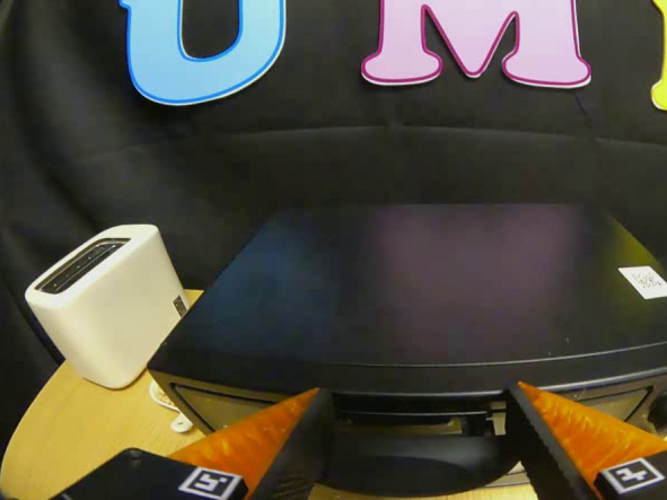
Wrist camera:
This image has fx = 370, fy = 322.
the spot at pixel (348, 40) farther than the white pop-up toaster located at (107, 303) by - 8.2 centimetres
the black toaster oven located at (436, 292) z-depth - 20.9 centimetres
d(the spot at pixel (204, 31), the white pop-up toaster located at (107, 303)) - 46.7 centimetres
